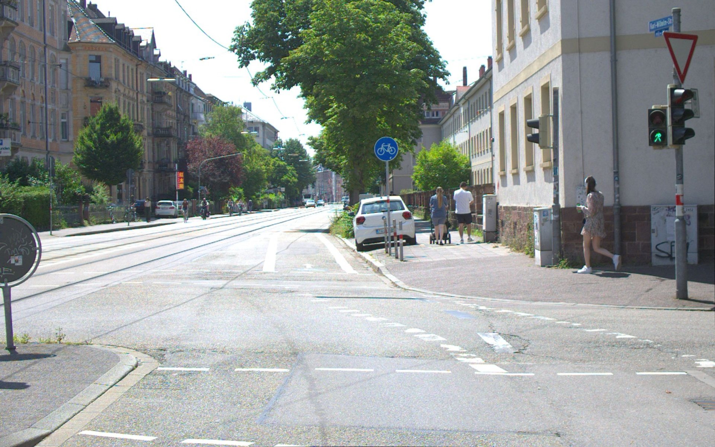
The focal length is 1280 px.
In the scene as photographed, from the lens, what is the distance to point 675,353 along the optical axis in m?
12.5

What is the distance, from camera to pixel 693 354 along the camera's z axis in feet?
40.6

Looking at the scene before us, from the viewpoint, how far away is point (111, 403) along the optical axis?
31.0 ft

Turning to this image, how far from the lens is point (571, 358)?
40.5 feet

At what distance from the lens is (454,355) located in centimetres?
1227

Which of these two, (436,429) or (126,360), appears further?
(126,360)

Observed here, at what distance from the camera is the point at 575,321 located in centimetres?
1547

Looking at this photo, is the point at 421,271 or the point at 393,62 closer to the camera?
the point at 421,271

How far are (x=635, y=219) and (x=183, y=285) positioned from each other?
8.13 metres

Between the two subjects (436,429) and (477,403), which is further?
(477,403)

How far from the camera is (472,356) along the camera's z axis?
1231cm

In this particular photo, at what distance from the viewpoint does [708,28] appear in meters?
22.3

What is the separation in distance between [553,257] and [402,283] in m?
2.86

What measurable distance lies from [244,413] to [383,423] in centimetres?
108

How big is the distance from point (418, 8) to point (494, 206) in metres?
24.0

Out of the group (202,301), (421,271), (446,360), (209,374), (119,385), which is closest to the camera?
(119,385)

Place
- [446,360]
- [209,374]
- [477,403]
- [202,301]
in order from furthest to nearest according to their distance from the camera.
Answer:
1. [202,301]
2. [446,360]
3. [209,374]
4. [477,403]

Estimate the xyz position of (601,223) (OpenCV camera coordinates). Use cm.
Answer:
(421, 7, 2181)

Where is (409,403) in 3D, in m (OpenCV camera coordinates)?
(0.41, 1.37, 9.56)

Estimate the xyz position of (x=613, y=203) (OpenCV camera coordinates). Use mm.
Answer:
(4418, -269, 21783)

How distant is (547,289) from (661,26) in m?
4.60

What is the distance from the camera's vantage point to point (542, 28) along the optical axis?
1067 inches

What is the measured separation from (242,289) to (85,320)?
605 centimetres
